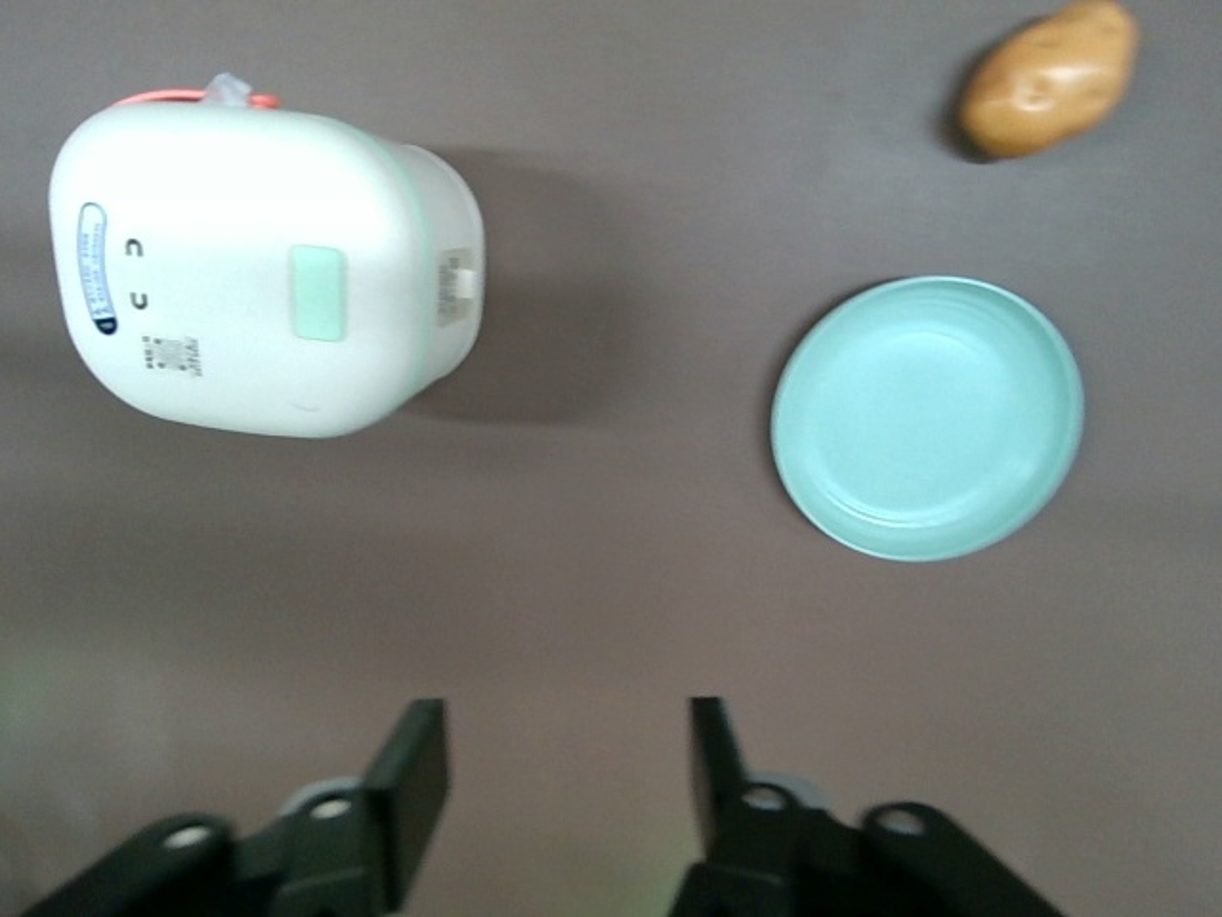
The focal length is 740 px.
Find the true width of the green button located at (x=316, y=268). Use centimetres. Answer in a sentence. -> For the green button located at (x=316, y=268), the width is 2.5 cm.
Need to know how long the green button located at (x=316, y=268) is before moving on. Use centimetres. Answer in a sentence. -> The estimated length of the green button located at (x=316, y=268) is 4.3 cm.
